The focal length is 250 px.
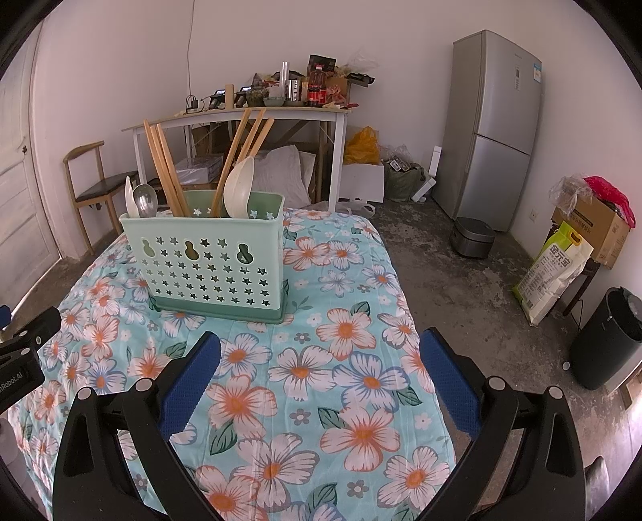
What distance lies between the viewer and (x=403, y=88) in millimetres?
1645

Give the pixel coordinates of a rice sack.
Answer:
(553, 268)

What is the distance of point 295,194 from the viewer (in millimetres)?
1569

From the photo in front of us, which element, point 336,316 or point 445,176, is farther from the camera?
point 445,176

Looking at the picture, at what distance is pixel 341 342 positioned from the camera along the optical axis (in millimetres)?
261

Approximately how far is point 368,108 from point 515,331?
1.98 meters

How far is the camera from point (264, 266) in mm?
239

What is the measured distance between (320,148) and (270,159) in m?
0.38

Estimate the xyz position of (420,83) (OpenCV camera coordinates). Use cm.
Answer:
(90.1, -159.1, 158.7)

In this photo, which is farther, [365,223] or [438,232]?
[438,232]

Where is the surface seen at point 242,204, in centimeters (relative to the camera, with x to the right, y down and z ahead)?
(-6.4, -5.1, 20.1)

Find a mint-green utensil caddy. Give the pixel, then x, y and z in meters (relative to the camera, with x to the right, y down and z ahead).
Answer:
[212,268], at (-0.110, 0.004, 0.243)

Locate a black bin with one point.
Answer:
(606, 340)

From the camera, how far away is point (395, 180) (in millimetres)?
1839

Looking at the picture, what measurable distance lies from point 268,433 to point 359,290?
0.22 metres

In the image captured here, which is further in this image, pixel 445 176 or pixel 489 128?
pixel 445 176

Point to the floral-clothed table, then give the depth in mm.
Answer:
[321, 380], 225 mm

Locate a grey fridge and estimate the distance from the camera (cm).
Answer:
(493, 124), 120.7 cm

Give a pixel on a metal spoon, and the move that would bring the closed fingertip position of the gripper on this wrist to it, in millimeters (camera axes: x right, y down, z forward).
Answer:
[145,200], offset (-196, -110, 94)

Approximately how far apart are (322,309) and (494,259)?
5.288 ft

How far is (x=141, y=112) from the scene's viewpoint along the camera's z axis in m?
1.35

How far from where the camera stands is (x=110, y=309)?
0.796 feet

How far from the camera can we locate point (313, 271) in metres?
0.35
